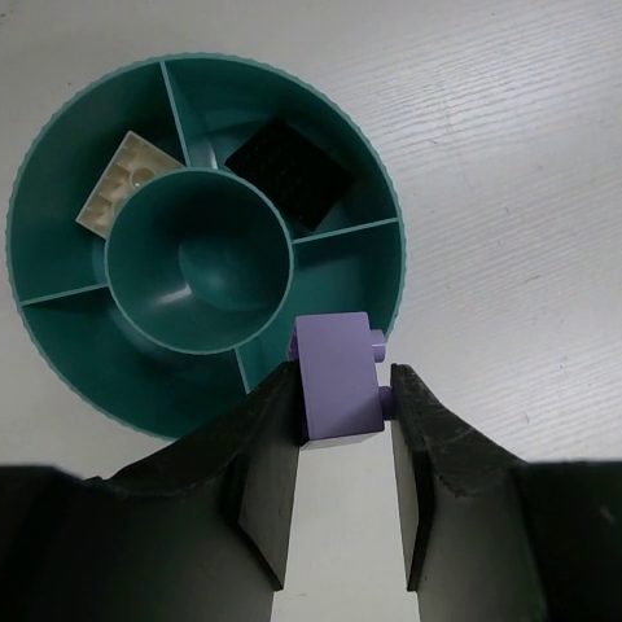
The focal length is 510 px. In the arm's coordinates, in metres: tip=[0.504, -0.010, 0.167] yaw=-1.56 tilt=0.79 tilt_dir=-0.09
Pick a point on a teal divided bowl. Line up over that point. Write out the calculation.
Teal divided bowl: pixel (161, 320)
Where the gripper would land: (345, 373)
Gap right in the image ≈ -0.067 m
Gap up in the image ≈ 0.012 m
Image right, in the arm's axes = (cos(yaw), sin(yaw)) = (cos(-1.56), sin(-1.56)) = (0.011, -1.000)
Image up, in the arm's axes = (-sin(yaw), cos(yaw)) = (1.000, 0.011)
Move = gap right × image right + gap up × image up = -0.067 × (0.011, -1.000) + 0.012 × (1.000, 0.011) = (0.011, 0.067) m
Target = tip + move = (0.504, -0.010) + (0.011, 0.067) = (0.515, 0.057) m
Length of the move = √(0.011² + 0.067²) = 0.068 m
Lined up before moving (within 0.02 m)? 0.068 ≥ 0.02, so no
